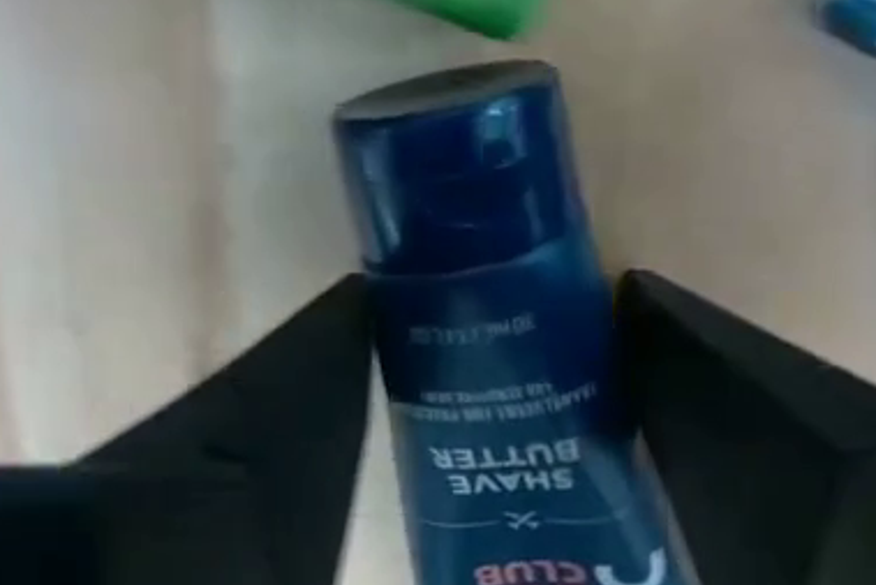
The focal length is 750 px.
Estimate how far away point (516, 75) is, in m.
0.089
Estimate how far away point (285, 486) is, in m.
0.064
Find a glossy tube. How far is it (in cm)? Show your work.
Location: (481, 329)
Edge pixels: (383, 371), (613, 329)
Size in the image = sqrt((613 - 383)^2 + (371 - 329)^2) = 234 px
True size: about 2.9 cm
Distance from the camera = focal length * true size / size in the image = 750 * 2.9 / 234 = 9.3 cm
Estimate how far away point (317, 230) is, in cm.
11.3
